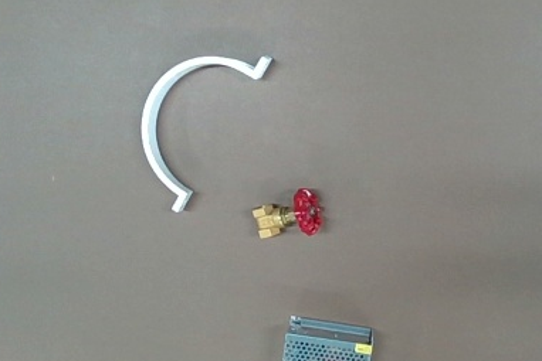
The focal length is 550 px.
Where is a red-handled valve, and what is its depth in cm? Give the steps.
Location: (305, 214)
Edges: (259, 226), (321, 207)
Size in the image = √((321 − 259)² + (226 − 207)²) = 65 px
Actual size ≈ 7.3 cm
Distance = focal length × actual size ÷ size in the image = 550 × 7.3 ÷ 65 = 61.8 cm
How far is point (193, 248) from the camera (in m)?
0.646
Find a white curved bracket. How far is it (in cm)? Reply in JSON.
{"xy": [153, 102], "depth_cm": 59.8}
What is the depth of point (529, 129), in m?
0.611
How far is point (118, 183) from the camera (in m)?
0.636
